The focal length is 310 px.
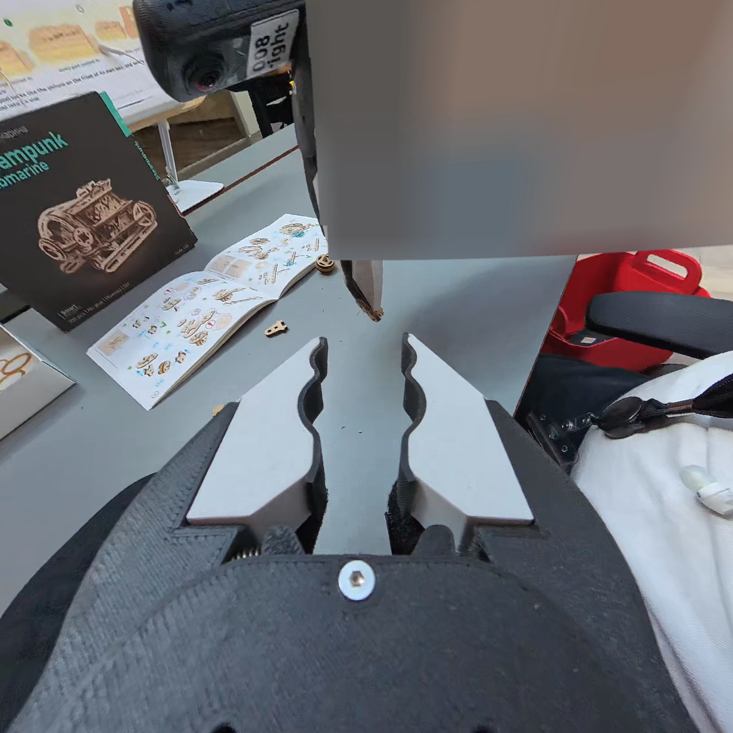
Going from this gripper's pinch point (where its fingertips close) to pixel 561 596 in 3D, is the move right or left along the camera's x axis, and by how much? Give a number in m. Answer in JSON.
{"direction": "right", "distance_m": 0.033}

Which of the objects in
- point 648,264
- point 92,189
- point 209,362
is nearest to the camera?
point 209,362

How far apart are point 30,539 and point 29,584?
0.052 m

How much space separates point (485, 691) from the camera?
4.0 cm

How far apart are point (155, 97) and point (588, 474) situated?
0.697 metres

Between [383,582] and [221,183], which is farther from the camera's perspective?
[221,183]

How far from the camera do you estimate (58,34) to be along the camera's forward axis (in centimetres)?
38.5

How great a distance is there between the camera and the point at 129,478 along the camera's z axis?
8.47 inches

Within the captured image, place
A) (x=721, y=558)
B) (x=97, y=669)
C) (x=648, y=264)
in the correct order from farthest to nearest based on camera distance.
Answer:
(x=648, y=264), (x=721, y=558), (x=97, y=669)

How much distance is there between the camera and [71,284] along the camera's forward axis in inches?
13.41

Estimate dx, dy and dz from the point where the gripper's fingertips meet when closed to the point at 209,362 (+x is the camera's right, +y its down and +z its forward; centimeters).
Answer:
(-14.1, 1.1, 12.5)

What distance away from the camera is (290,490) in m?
0.068

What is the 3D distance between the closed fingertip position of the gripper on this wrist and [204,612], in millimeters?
120

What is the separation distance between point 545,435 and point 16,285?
1.715ft

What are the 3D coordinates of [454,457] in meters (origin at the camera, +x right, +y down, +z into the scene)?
(0.022, 0.022, 0.076)

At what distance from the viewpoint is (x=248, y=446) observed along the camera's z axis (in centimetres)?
7.9

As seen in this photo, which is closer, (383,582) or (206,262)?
(383,582)

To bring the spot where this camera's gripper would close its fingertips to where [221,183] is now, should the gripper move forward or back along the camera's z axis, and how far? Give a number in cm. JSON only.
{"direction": "forward", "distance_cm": 45.9}

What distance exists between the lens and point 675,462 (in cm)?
16.6

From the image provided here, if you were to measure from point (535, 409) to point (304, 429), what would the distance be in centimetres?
31.6

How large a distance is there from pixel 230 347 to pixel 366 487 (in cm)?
18.7

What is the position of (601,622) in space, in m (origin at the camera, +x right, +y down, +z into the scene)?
(0.037, 0.040, 0.049)

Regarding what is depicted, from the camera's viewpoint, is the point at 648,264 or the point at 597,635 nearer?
the point at 597,635

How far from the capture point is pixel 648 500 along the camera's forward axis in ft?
0.549

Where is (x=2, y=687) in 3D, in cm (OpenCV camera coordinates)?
(-16.1, 14.2, 13.6)

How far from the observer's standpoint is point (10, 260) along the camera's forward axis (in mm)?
297

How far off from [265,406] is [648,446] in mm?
222
